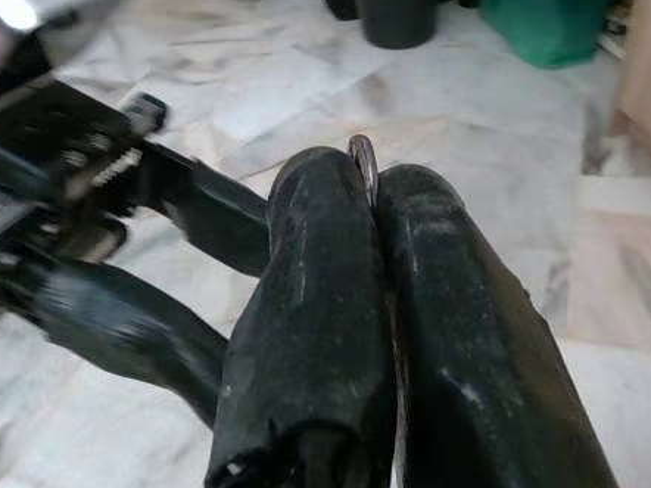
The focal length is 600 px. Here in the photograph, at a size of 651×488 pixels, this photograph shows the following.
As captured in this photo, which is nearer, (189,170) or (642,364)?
(189,170)

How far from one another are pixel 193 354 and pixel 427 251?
0.08m

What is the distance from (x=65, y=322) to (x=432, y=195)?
0.343 feet

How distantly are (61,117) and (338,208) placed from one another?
0.13 metres

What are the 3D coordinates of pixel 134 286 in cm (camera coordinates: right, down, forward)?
(-4.6, 1.0, 14.8)

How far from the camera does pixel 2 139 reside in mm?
155

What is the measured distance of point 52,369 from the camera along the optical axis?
1.15 m

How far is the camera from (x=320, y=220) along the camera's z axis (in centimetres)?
7.1

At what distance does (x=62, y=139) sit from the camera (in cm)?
16.5

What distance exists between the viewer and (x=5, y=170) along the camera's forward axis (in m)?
0.16

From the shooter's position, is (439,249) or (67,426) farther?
(67,426)

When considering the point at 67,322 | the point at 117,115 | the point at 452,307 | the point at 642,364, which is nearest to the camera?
the point at 452,307

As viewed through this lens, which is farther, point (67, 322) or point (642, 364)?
point (642, 364)

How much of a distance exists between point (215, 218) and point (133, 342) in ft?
0.20

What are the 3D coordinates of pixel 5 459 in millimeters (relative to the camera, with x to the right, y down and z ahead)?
(-532, 356, 1041)

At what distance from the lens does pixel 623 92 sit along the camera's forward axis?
1.25 meters

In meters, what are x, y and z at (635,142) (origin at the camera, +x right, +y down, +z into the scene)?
(0.717, -0.234, 1.323)

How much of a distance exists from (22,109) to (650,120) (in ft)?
4.26

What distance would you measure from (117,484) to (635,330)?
897 mm

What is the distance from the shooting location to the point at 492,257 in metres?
0.07

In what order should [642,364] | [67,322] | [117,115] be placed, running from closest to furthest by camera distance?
[67,322] → [117,115] → [642,364]

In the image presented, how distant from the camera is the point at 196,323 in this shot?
0.14 meters

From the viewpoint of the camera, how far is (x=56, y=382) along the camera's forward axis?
3.693 feet
